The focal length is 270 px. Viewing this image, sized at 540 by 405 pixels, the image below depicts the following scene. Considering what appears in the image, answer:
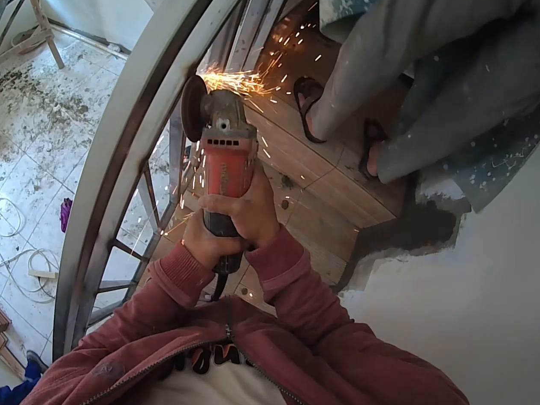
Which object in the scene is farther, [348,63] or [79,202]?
[348,63]

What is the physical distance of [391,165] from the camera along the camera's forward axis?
0.751 meters

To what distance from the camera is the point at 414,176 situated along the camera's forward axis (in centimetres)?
91.6

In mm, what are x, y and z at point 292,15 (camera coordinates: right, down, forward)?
(109, -704, 817)

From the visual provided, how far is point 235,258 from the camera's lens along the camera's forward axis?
0.350m

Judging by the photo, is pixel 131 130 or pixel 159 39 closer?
pixel 159 39

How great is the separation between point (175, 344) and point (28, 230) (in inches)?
75.67

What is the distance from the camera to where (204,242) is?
319mm

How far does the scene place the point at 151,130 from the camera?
0.316m

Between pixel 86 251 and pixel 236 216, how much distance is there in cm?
20.4

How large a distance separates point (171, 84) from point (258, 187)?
0.175 metres

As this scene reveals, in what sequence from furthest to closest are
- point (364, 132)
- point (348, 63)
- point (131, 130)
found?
point (364, 132) > point (348, 63) > point (131, 130)

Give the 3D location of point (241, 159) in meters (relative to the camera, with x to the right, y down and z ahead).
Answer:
(-0.033, -0.052, 0.313)

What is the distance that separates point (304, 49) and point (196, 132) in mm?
890

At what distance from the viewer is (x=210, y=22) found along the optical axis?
10.67 inches

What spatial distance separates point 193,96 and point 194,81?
0.025 meters

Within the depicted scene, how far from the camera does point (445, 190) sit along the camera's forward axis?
0.719 metres

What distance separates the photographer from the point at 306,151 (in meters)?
0.865

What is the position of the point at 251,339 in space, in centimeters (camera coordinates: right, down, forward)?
(-1.6, 14.8, 25.8)

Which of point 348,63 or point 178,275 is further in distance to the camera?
point 348,63

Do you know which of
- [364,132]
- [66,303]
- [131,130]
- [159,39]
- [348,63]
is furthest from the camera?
[364,132]

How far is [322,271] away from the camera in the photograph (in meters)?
1.002

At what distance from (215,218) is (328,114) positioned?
0.448 m
